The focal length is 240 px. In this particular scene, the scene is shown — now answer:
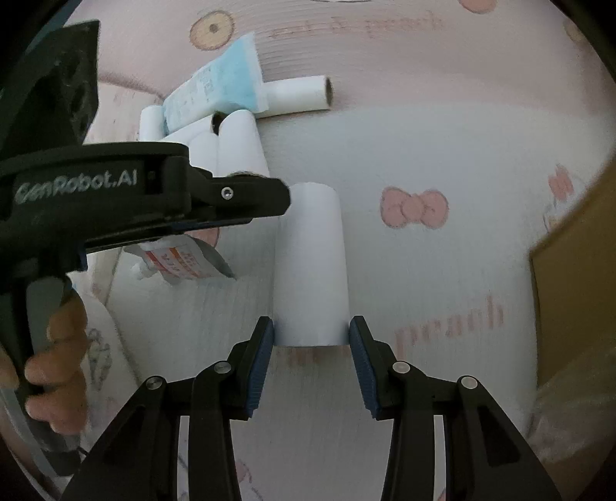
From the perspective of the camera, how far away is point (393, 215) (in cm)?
16.4

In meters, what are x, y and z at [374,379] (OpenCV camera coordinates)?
(0.023, 0.043, 0.073)

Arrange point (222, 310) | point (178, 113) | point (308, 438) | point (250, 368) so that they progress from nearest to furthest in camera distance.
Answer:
1. point (250, 368)
2. point (308, 438)
3. point (222, 310)
4. point (178, 113)

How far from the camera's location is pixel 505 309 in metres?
0.119

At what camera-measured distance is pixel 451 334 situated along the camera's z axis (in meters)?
0.127

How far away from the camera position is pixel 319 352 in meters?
0.147

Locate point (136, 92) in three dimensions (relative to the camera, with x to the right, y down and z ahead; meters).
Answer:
(-0.263, -0.251, 0.222)

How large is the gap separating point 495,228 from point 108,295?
406 millimetres

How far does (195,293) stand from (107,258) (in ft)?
0.514

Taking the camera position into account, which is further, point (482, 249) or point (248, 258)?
point (248, 258)

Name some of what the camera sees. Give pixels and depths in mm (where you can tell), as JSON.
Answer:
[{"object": "white cardboard tube", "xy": [311, 266], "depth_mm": 120}, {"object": "red-and-white wrapper", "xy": [181, 262]}]

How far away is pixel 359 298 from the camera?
15.2 cm

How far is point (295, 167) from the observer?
19.9 cm

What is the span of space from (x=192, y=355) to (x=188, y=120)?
0.254 m

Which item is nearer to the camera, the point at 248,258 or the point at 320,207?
the point at 320,207

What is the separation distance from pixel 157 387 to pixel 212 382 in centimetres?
2.1

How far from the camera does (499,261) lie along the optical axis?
131 mm

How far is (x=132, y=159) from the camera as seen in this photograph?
75 millimetres
